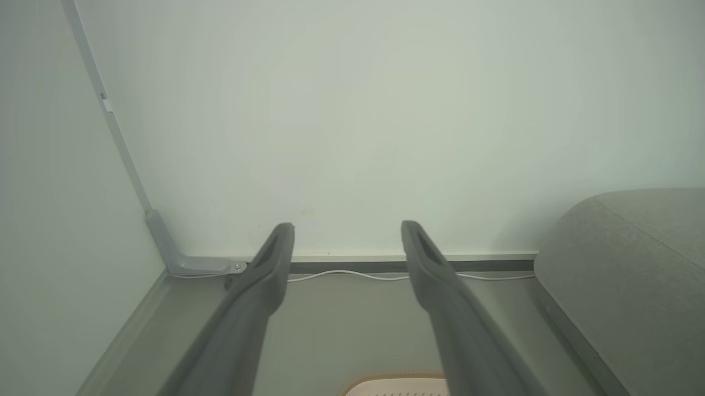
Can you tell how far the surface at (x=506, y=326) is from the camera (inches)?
24.4
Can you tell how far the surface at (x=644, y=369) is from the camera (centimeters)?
37.3
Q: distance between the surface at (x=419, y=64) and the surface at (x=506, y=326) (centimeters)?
61.4
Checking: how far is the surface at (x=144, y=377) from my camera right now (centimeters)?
52.8
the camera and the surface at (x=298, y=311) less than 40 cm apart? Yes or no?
No.
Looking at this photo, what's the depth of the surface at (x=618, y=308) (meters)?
0.421
